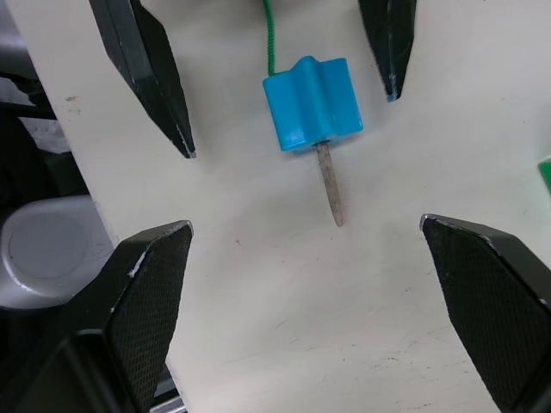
- range to the small blue plastic block: 12.3 cm
- the small blue plastic block width (real): 3.2 cm
